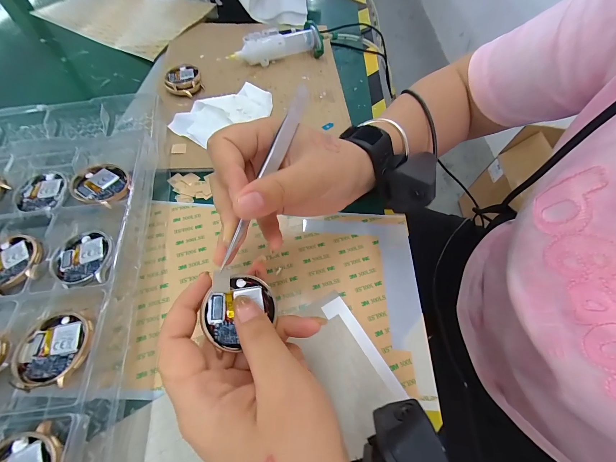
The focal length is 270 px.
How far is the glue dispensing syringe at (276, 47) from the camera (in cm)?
39.2
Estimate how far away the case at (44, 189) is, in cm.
23.7
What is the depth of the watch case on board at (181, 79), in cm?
34.7
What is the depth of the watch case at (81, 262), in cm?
20.7
